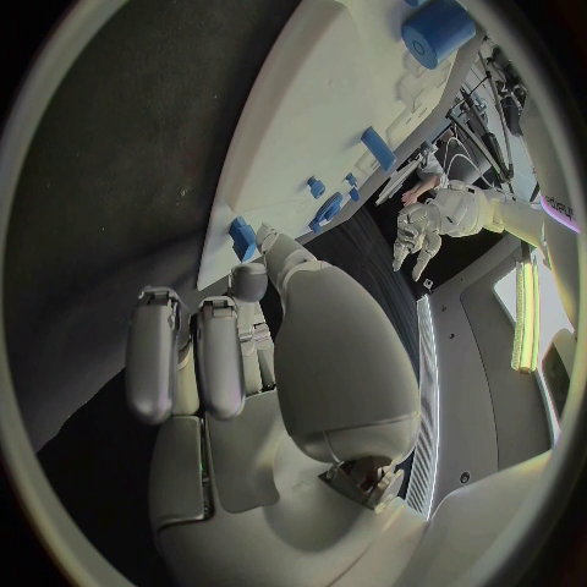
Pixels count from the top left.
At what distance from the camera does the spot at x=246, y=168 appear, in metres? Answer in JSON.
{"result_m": 0.079}
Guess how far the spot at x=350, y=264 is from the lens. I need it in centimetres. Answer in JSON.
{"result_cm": 139.9}
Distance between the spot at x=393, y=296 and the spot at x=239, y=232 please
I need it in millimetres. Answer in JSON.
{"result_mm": 2269}
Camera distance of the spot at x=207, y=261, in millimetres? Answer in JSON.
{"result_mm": 149}
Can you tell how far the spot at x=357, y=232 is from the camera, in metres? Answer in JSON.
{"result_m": 1.773}
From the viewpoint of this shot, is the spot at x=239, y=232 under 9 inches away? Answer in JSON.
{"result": true}
